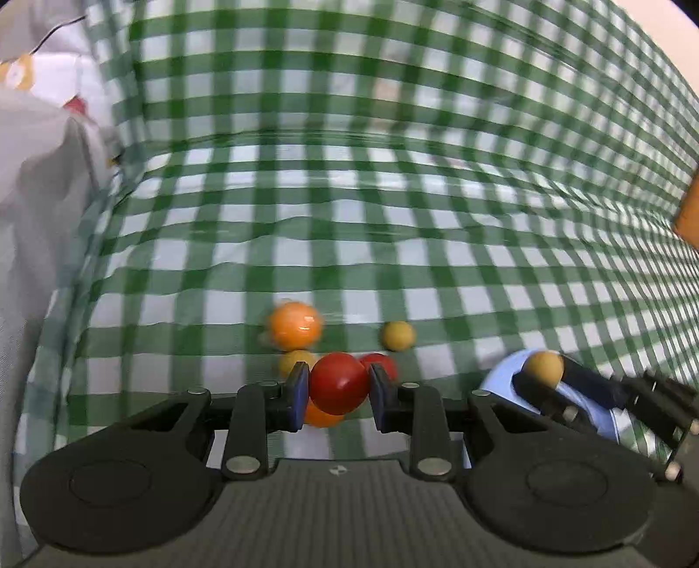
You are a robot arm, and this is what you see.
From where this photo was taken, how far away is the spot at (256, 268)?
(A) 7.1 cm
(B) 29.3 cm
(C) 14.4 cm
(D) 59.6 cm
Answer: B
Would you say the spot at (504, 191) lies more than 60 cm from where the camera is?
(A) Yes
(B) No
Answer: B
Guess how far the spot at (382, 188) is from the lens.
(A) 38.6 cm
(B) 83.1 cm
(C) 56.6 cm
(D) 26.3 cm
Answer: A
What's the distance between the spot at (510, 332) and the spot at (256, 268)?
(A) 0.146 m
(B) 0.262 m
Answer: B
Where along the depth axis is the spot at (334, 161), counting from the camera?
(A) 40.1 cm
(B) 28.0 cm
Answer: A
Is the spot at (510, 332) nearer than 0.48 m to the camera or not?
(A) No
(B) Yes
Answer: B
